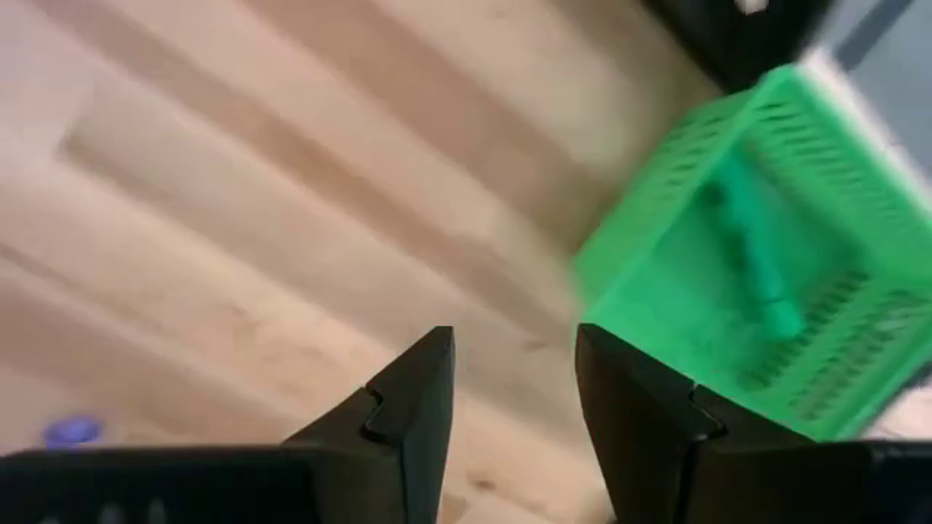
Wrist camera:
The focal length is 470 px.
Robot, how far forward along the approach axis is the green marker near (x=755, y=251) from your fingertips? Give it in mm. 116
what sideways move puts the gripper in line with the green marker near (x=755, y=251)? Give it in mm. Count left as positive. -124
